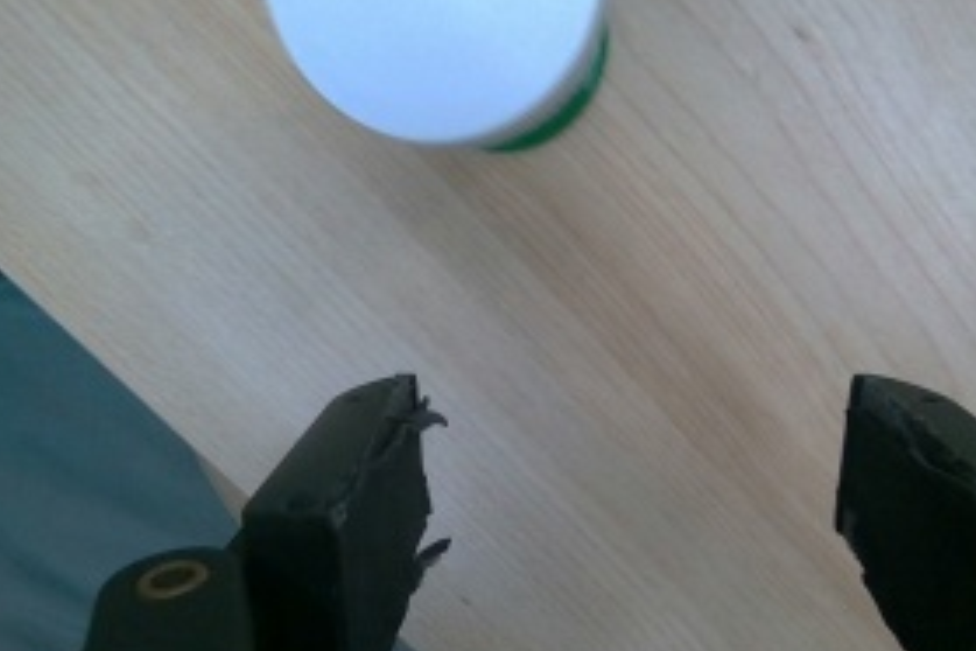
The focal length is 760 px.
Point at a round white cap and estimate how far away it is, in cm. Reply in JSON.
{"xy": [446, 50], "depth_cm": 8.6}
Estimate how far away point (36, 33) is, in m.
0.143
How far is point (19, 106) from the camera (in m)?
0.147
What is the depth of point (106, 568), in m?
0.267
